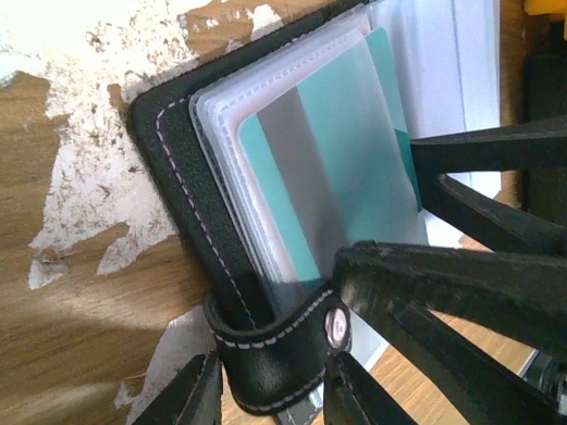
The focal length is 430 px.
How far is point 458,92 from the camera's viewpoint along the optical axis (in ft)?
0.497

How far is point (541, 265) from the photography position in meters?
0.076

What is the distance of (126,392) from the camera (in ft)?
0.275

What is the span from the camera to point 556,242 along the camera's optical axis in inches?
5.25

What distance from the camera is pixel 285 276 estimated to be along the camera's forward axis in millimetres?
96

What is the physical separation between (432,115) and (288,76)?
0.070m

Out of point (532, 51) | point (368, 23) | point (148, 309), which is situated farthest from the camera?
point (532, 51)

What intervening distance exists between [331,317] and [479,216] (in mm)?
64

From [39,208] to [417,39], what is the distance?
112mm

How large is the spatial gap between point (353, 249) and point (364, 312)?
1.6cm

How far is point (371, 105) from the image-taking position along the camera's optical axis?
0.110 metres

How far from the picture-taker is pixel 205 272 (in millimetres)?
92

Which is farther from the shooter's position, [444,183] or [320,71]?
[444,183]

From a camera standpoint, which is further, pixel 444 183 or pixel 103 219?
pixel 444 183

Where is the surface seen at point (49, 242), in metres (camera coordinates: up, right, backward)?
(-0.005, -0.039, -0.070)

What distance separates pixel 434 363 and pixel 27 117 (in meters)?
0.093

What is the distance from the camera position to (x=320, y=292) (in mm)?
97

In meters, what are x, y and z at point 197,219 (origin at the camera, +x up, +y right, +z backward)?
(-0.001, -0.017, -0.086)

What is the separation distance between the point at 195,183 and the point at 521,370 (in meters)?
0.357

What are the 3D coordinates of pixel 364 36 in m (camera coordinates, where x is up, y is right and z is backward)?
(0.042, 0.019, -0.105)

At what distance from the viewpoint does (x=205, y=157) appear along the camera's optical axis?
0.277ft

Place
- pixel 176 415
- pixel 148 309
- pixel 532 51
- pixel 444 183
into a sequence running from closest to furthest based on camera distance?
pixel 176 415
pixel 148 309
pixel 444 183
pixel 532 51

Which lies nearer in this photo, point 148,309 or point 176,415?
point 176,415
